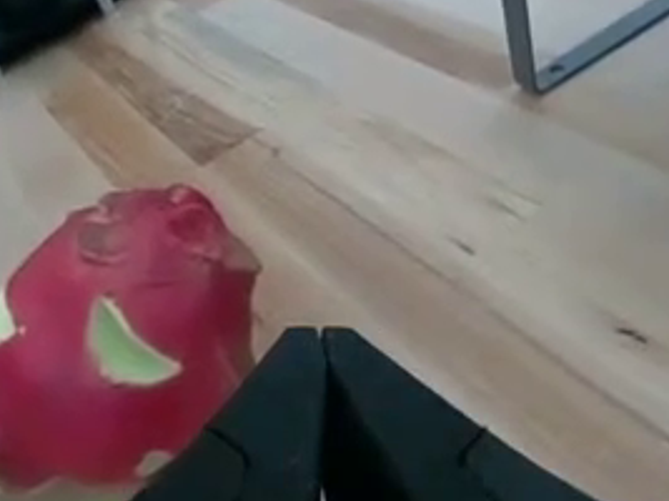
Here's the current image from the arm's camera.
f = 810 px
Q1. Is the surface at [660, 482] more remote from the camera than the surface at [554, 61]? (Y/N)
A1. N

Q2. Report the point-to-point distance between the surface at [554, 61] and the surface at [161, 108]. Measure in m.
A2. My estimate is 0.237 metres.

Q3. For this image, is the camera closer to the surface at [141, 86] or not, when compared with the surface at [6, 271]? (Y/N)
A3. N

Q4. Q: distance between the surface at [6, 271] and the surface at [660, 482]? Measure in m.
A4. It comes to 0.323 metres.

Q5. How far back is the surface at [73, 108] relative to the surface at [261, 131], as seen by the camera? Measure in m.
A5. 0.090 metres.

